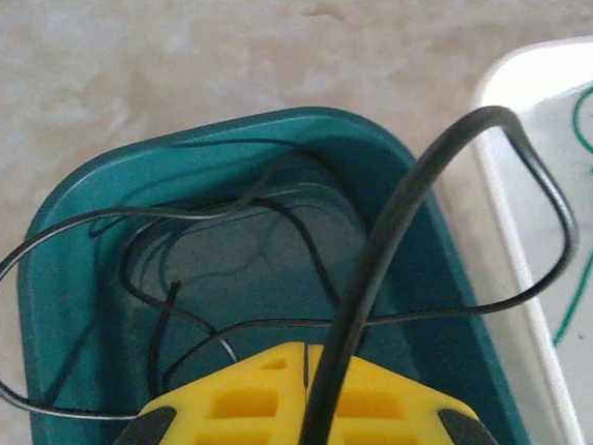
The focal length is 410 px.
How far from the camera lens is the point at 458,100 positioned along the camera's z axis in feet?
0.836

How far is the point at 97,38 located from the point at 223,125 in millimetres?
143

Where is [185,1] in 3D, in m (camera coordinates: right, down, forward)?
(-0.072, -0.143, 0.260)

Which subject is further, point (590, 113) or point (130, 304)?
point (590, 113)

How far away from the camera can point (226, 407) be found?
7.2cm

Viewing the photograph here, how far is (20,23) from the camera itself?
24.9 centimetres

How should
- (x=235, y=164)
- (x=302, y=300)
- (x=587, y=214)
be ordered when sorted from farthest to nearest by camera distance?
(x=587, y=214)
(x=302, y=300)
(x=235, y=164)

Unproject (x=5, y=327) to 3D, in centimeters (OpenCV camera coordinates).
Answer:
(-14.6, 5.3, 20.5)

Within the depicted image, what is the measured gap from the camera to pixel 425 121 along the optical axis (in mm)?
250

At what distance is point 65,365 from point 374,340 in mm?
139

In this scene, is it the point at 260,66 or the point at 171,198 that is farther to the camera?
the point at 260,66

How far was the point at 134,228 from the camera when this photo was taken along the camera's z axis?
20.5 cm

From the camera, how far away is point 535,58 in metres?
0.192

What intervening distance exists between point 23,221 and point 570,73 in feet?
1.001

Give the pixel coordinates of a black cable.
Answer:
(392,215)

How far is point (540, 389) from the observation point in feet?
0.520

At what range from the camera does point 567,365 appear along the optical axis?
21.6cm

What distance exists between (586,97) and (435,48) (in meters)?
0.095
